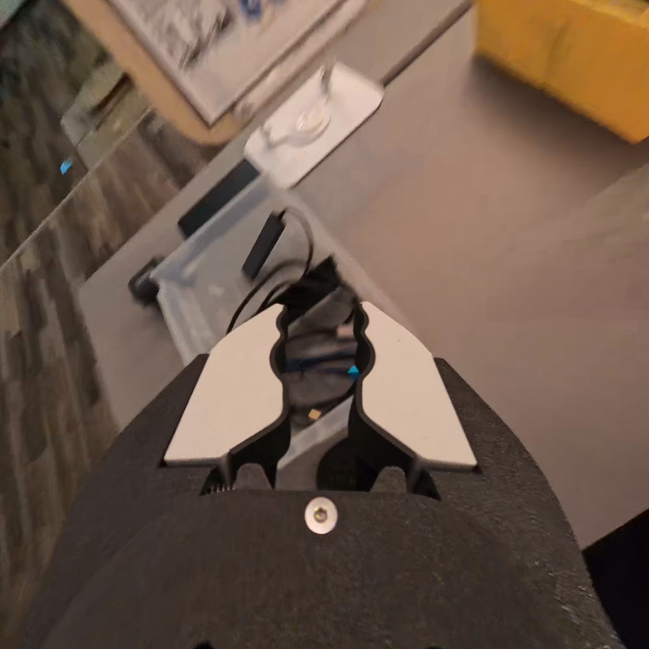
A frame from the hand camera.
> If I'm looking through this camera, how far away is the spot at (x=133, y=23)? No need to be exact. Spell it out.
Twenty-six centimetres
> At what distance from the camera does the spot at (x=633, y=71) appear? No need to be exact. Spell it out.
Twenty-six centimetres
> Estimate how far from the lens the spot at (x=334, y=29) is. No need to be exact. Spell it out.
Thirty-one centimetres
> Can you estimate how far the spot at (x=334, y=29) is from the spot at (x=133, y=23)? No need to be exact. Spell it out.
Twenty-one centimetres
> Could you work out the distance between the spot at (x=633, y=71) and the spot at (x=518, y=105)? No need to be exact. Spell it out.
Eleven centimetres
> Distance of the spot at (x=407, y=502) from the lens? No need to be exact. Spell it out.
Five centimetres
